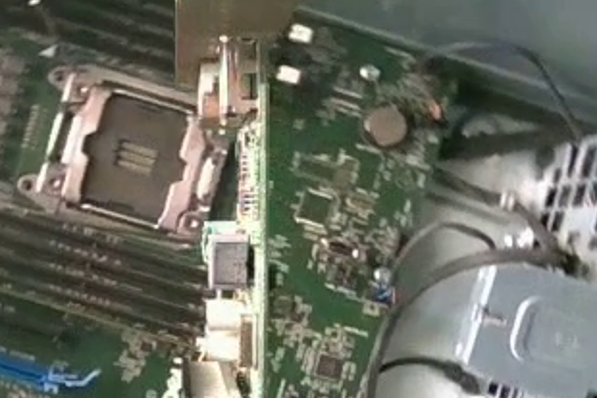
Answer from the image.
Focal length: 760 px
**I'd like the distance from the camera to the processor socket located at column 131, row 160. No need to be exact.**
37cm

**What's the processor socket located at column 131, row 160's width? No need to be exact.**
8cm

